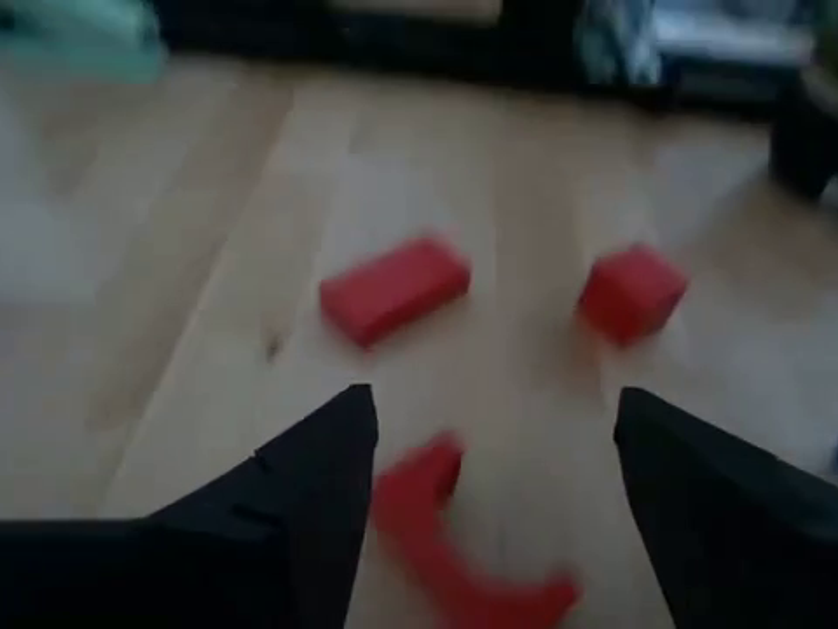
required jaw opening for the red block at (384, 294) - 0.032m
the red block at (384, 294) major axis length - 0.060m
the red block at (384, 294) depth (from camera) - 0.233m
